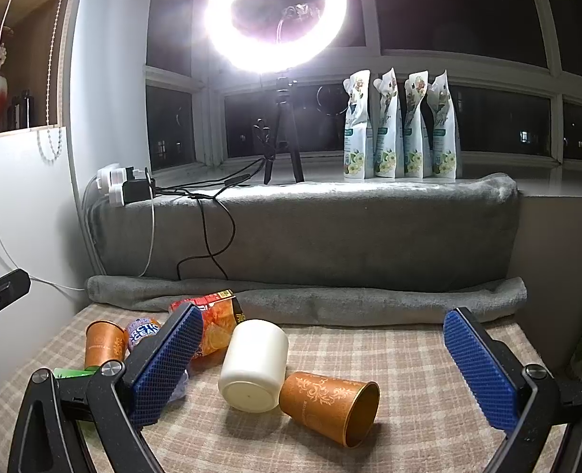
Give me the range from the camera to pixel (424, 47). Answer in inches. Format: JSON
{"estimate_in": 35.9}

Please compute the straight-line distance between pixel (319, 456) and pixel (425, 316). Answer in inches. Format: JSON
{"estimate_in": 9.9}

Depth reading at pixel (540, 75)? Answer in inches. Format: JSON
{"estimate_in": 31.1}

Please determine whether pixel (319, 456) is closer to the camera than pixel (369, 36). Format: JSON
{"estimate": true}

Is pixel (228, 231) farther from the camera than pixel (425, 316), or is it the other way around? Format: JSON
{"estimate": "pixel (228, 231)"}

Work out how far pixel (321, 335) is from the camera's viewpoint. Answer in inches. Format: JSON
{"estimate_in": 16.3}

